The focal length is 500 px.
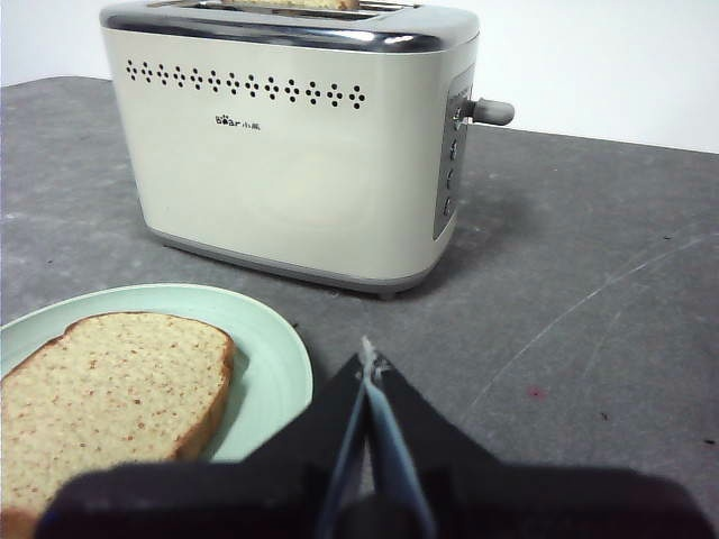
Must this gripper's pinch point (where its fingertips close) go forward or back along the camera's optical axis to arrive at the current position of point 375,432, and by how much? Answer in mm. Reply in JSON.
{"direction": "back", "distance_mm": 25}

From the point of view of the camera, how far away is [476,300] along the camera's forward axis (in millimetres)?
374

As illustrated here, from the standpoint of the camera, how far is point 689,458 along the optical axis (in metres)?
0.261

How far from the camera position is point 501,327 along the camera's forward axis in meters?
0.347

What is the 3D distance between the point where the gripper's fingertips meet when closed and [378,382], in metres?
0.024

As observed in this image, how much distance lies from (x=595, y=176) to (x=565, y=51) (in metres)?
0.194

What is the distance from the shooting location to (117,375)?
0.880 feet

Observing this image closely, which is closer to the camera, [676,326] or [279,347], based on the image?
[279,347]

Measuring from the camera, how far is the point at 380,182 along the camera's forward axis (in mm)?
312

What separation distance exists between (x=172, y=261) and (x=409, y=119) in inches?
8.95

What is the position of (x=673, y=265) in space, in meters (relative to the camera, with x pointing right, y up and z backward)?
(0.252, 0.002, -0.421)

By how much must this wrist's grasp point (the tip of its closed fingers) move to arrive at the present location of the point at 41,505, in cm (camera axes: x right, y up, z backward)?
(-13.1, -7.0, -6.9)

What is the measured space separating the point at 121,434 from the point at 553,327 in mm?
268

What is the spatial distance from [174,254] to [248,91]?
0.169m

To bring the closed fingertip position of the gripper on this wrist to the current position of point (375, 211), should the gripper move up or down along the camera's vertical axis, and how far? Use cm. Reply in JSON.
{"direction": "up", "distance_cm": 6.2}

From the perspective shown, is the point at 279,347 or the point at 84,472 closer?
the point at 84,472

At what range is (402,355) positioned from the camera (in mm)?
322

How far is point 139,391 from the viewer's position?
26.0 centimetres

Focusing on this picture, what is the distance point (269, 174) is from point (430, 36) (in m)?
0.130

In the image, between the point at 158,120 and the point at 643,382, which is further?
the point at 158,120

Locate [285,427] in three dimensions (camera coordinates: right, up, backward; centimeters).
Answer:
(-1.5, -2.8, -9.0)

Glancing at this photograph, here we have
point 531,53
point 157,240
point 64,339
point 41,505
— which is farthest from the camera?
point 531,53

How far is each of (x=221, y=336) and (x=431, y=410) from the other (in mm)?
228

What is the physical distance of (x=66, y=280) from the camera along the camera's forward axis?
1.243 feet

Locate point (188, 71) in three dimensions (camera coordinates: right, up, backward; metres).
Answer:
(-0.111, 0.121, -0.312)

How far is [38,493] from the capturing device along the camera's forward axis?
20.7 centimetres

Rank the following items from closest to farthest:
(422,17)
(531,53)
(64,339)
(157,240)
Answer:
(64,339) → (422,17) → (157,240) → (531,53)
